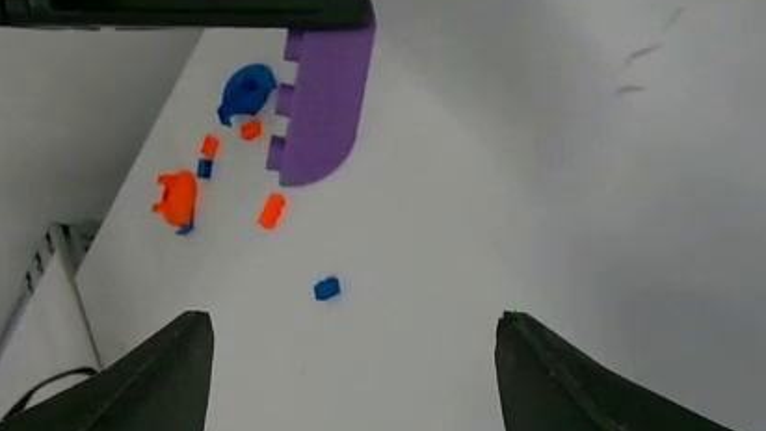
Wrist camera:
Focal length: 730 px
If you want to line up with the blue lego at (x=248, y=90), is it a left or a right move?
left

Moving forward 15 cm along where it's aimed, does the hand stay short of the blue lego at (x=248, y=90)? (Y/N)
Y

